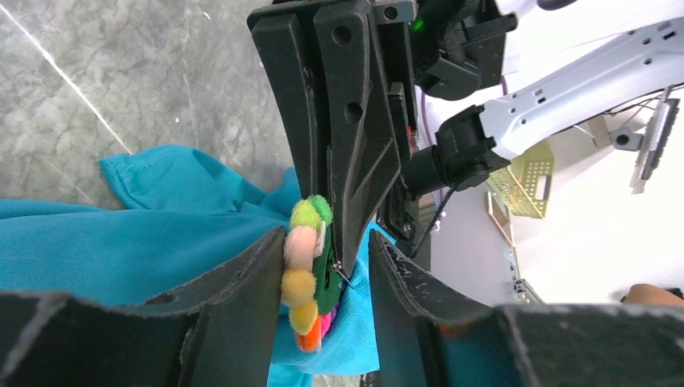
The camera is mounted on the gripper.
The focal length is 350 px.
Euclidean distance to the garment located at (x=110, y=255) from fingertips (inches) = 4.2
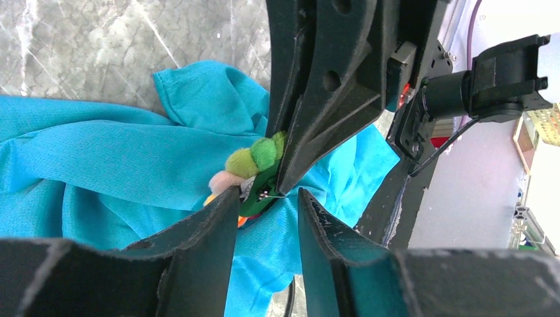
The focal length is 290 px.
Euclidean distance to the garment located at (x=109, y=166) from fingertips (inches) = 3.8
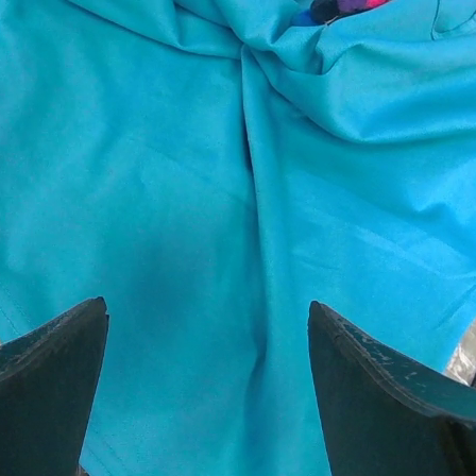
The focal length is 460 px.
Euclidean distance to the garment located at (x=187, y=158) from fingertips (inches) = 6.5
